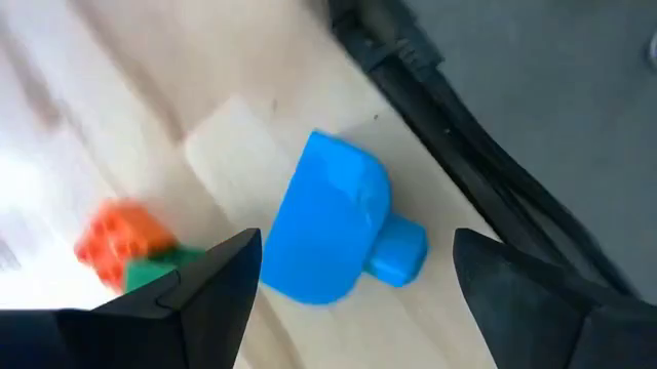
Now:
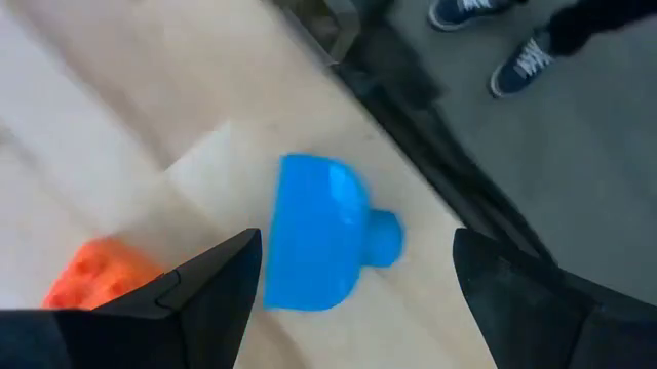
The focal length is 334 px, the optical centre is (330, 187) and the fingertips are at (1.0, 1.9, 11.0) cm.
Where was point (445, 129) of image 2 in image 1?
[456, 100]
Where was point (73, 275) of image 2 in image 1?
[96, 234]
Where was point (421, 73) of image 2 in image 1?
[420, 34]
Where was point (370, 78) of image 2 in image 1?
[378, 48]
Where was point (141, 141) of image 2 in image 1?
[160, 115]
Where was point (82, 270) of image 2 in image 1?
[103, 230]
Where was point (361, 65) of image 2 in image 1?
[367, 31]
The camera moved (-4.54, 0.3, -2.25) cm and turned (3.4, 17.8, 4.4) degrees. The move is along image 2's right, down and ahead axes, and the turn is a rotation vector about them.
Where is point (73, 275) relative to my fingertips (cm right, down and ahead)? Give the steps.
In image 1: (96, 234)
Lens distortion: small
With the camera's turn undone = (96, 234) rotated by (-3.4, -17.8, -4.4) degrees = (-108, 305)
Parallax in x = -108 − 73 = -181 px
Pixels from centre = -108 − 330 = -438 px
Depth = (focal length × move right − pixels from centre × move ahead) ÷ parallax = (334 × (-4.54) − (-438) × (-2.25)) ÷ (-181) = (-1516.36 − 985.5) ÷ (-181) = -2501.86 ÷ (-181) = 13.8 cm
Right of the camera ≈ -10.8 cm
Down from the camera ≈ 3.7 cm
Offset = (right, down, depth) − fingertips = (-10.8, 3.7, 13.8) − (1.0, 1.9, 11.0) = (-11.8, 1.8, 2.8) cm
Would closing now pinch that exact spot? no
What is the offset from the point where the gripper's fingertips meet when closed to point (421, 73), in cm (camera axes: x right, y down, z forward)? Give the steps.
In image 1: (420, 34)
Lens distortion: small
With the camera's turn undone = (420, 34) rotated by (-3.4, -17.8, -4.4) degrees = (303, 59)
Parallax in x = 303 − 421 = -118 px
Pixels from centre = 303 − 330 = -27 px
Depth = (focal length × move right − pixels from centre × move ahead) ÷ parallax = (334 × (-4.54) − (-27) × (-2.25)) ÷ (-118) = (-1516.36 − 60.75) ÷ (-118) = -1577.11 ÷ (-118) = 13.4 cm
Right of the camera = (x − centre x) × depth ÷ focal length = (421 − 330) × 13.4 ÷ 334 = 3.7 cm
Down from the camera = (y − centre y) × depth ÷ focal length = (73 − 187) × 13.4 ÷ 334 = -4.6 cm
Offset = (right, down, depth) − fingertips = (3.7, -4.6, 13.4) − (1.0, 1.9, 11.0) = (2.7, -6.5, 2.4) cm
Would closing now pinch that exact spot? no
